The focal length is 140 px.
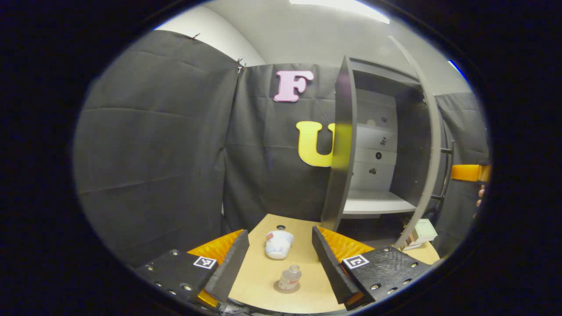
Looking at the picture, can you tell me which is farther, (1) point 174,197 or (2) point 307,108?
(2) point 307,108

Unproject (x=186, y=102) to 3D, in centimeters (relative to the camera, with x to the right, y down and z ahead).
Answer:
(-56.5, -39.3, 64.3)

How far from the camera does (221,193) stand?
94.1 centimetres

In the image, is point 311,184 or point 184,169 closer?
point 184,169

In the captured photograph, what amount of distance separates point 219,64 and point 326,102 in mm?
911

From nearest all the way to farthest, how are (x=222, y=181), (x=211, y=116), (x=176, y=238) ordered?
(x=176, y=238) < (x=211, y=116) < (x=222, y=181)

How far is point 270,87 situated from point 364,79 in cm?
70.4

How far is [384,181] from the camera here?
0.628 m

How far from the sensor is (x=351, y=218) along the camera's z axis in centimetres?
68.0

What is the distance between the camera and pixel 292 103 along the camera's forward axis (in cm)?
90.6

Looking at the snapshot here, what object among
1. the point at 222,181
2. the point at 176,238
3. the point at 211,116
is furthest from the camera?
the point at 222,181

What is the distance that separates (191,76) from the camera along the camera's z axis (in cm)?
61.4

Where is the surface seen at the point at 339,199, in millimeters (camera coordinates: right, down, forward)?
(205, 157, 437)

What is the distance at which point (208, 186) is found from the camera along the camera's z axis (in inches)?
32.90

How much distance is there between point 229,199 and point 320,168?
0.733 meters

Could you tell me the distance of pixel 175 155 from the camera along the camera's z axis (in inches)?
24.42

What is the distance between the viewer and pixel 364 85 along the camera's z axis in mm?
525

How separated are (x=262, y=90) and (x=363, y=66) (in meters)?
0.777

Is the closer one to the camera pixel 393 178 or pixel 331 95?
pixel 393 178

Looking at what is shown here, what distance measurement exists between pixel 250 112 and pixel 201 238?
1.090 meters

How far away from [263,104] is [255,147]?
0.365 metres

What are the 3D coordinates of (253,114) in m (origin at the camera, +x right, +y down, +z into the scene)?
(-0.198, -0.379, 0.957)

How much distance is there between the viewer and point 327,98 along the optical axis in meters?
0.853
